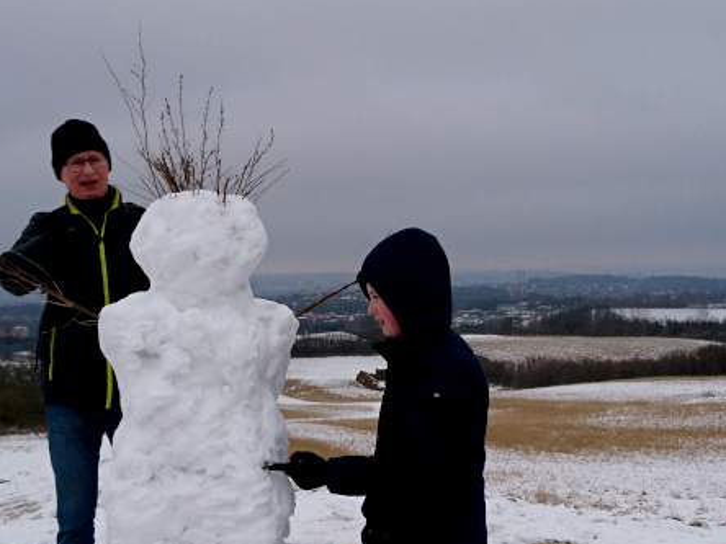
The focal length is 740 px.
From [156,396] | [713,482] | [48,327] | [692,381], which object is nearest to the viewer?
[156,396]

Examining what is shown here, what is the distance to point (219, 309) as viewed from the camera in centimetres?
291

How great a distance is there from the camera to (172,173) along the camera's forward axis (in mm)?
3403

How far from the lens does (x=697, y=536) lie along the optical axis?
7187 millimetres

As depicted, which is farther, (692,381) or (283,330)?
(692,381)

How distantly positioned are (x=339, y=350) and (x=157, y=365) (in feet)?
160

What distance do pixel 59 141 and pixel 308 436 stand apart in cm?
2043

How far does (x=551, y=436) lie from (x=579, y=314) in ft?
202

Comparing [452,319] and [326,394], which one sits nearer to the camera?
[452,319]

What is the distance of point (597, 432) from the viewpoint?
24244 mm

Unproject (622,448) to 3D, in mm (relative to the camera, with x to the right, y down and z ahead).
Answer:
(7161, 5016, 21143)

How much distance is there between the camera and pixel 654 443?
21.5 meters

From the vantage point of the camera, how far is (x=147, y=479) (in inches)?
109

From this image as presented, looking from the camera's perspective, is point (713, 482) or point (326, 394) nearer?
point (713, 482)

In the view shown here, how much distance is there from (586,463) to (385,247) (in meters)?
17.7

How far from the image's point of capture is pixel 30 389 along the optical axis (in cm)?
2819

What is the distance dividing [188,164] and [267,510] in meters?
1.64

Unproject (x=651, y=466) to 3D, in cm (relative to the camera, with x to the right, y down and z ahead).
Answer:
(691, 478, 1833)

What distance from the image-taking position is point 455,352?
281cm

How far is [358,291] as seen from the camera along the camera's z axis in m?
3.20

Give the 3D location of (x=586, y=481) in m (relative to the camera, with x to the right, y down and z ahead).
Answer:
(4.78, 4.60, 16.26)

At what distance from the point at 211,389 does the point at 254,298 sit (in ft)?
1.56

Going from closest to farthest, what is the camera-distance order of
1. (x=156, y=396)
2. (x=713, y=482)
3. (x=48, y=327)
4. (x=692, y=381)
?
1. (x=156, y=396)
2. (x=48, y=327)
3. (x=713, y=482)
4. (x=692, y=381)
